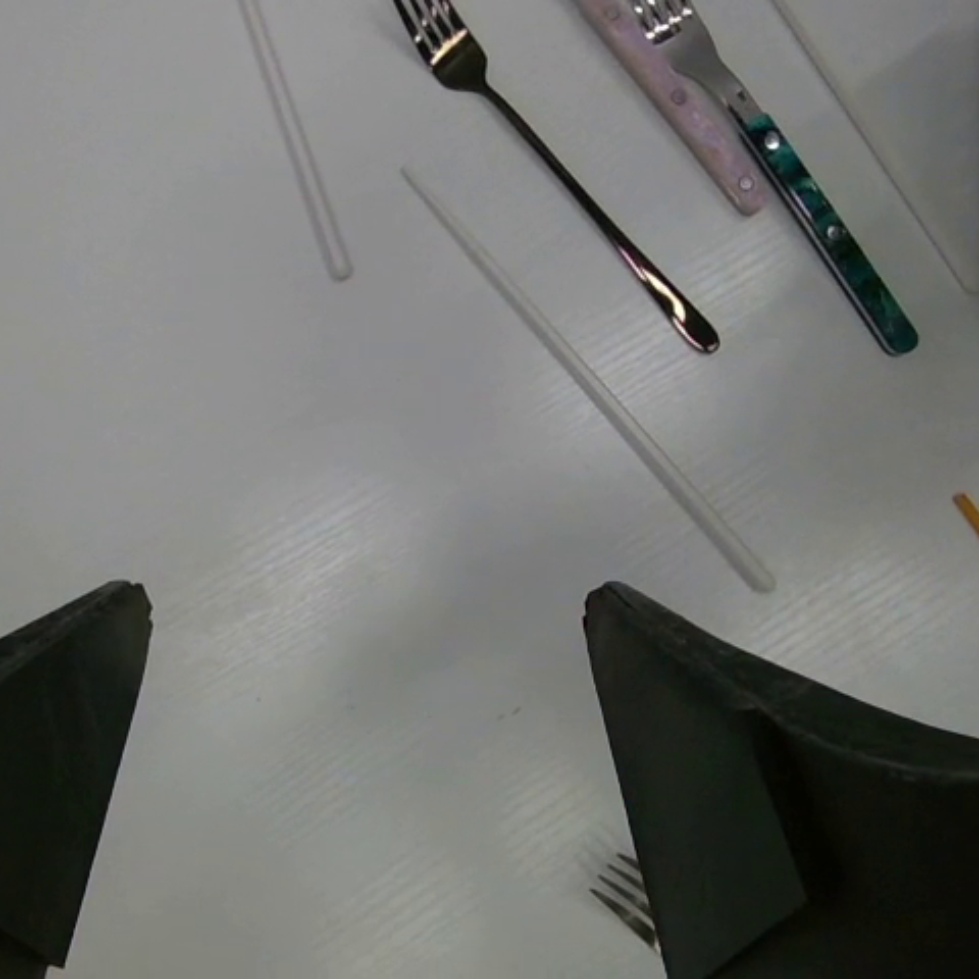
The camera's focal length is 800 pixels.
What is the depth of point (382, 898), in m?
0.318
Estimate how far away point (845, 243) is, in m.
0.325
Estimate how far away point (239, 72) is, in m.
0.346
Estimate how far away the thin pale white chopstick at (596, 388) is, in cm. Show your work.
Physical size: about 23.2 cm
Edges: (406, 167), (769, 590)
Size in the image = sqrt((769 - 406)^2 + (590 - 167)^2) = 557 px
Distance from the camera = focal length * physical size / size in the image = 800 * 23.2 / 557 = 33.3 cm
